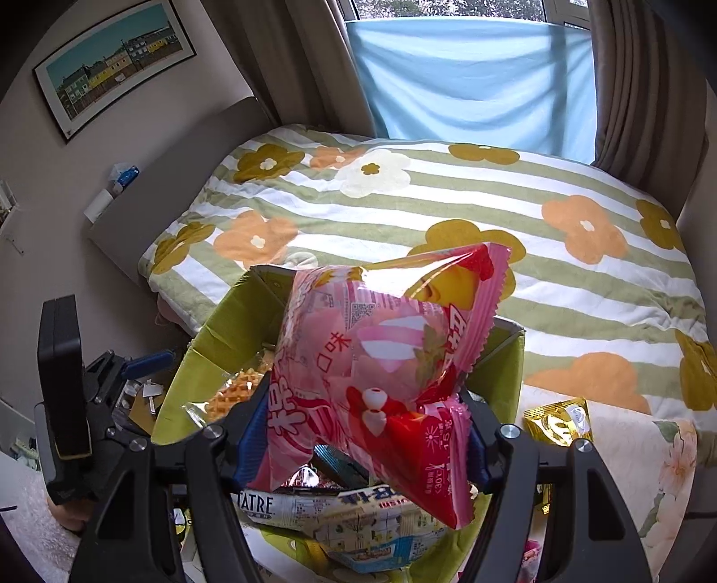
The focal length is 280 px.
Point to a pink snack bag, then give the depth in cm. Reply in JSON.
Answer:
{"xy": [381, 354], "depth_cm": 8.7}

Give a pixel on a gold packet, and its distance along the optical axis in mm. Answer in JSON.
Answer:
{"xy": [560, 419], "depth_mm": 221}

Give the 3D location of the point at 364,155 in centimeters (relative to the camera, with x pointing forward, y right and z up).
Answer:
(95.1, 2.0, 58.2)

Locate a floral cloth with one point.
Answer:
(641, 471)

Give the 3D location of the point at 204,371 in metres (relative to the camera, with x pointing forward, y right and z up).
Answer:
(0.277, -0.181, -0.077)

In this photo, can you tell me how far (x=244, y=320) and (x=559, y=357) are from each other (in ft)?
1.73

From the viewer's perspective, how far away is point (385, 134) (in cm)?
125.4

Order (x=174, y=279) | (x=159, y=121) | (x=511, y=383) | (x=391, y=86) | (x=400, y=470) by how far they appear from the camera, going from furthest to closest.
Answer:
(x=391, y=86), (x=159, y=121), (x=174, y=279), (x=511, y=383), (x=400, y=470)

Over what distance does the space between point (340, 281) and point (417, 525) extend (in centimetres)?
15.7

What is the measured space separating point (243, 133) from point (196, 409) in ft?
4.33

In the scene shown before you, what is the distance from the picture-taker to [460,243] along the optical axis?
0.64m

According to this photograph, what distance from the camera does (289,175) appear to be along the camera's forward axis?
0.96 meters

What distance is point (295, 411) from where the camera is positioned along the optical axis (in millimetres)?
93

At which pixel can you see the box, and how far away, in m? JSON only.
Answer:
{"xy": [197, 381], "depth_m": 0.268}

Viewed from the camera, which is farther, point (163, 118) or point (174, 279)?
point (163, 118)

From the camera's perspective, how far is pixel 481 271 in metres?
0.10

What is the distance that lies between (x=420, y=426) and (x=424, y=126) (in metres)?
1.42

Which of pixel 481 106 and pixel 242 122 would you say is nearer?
pixel 481 106

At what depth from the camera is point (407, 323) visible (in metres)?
0.09

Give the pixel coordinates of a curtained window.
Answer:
(470, 72)

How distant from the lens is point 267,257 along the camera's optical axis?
775 millimetres

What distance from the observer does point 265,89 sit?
3.285 ft
